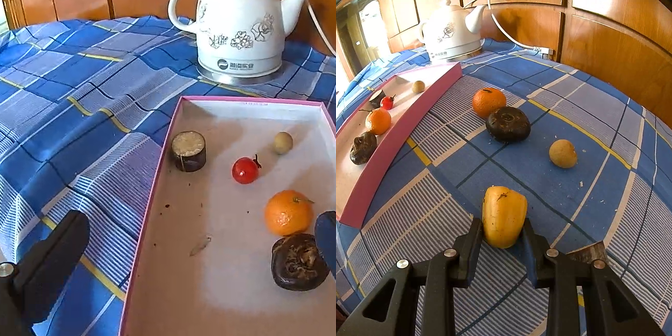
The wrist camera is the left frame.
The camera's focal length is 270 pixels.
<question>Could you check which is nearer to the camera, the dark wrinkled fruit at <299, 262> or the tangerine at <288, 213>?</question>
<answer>The dark wrinkled fruit.</answer>
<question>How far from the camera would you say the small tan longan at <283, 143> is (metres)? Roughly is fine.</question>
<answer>0.30m.</answer>
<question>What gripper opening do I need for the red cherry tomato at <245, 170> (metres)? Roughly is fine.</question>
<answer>0.03m.</answer>
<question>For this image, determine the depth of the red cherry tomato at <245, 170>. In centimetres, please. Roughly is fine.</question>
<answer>26cm.</answer>
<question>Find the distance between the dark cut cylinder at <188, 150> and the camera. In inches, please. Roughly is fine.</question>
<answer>11in.</answer>
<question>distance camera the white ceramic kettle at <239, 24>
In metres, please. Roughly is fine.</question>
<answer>0.37m.</answer>
